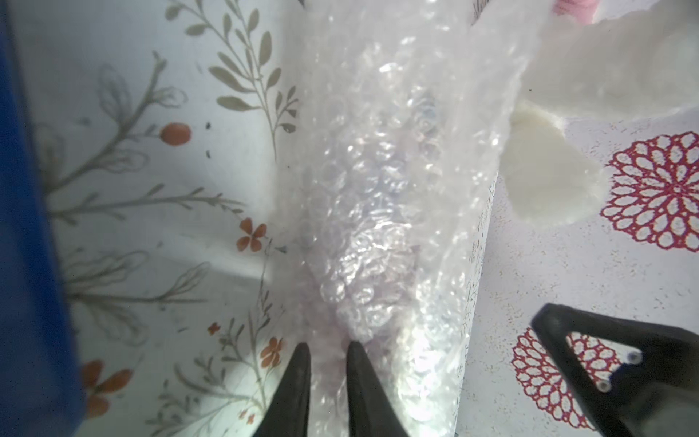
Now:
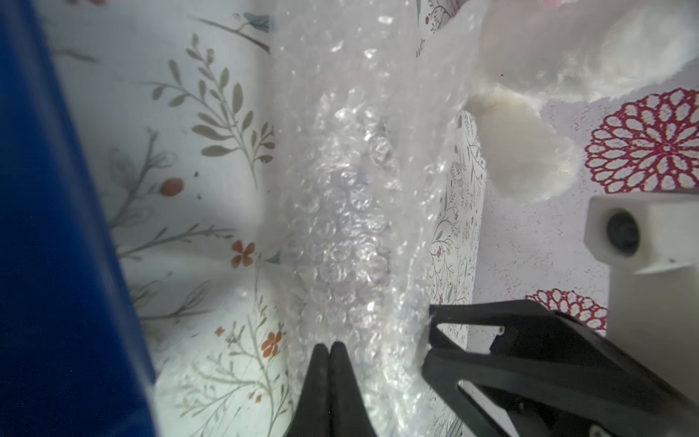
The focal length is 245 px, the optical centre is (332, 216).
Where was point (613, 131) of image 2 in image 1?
[622, 168]
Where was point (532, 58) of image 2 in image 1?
[568, 72]
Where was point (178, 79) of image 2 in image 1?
[199, 5]
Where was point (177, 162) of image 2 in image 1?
[186, 105]
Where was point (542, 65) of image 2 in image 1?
[579, 79]
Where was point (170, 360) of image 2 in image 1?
[148, 359]
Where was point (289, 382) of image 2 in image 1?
hidden
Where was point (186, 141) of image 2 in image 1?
[200, 82]
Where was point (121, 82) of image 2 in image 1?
out of view
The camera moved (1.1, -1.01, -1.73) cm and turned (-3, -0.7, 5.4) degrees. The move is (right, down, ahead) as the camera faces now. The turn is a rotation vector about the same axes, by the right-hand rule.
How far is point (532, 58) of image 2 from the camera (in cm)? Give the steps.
In image 1: (568, 72)
Lens distortion: small, but non-square pixels can throw off triangulation
Depth by eye ≈ 19.7 cm
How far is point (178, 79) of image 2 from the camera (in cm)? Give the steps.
In image 1: (199, 5)
Lens distortion: small, but non-square pixels can throw off triangulation
Depth by eye ≈ 7.8 cm
